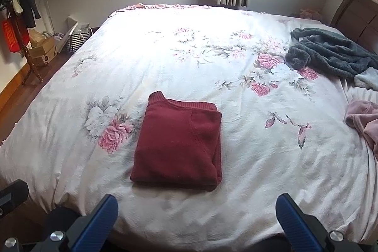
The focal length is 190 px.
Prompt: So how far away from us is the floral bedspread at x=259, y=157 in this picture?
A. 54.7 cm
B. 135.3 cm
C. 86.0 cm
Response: A. 54.7 cm

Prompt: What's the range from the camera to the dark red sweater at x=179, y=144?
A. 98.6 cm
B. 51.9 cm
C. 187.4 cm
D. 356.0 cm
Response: B. 51.9 cm

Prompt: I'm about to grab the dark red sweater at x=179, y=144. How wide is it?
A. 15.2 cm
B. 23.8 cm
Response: B. 23.8 cm

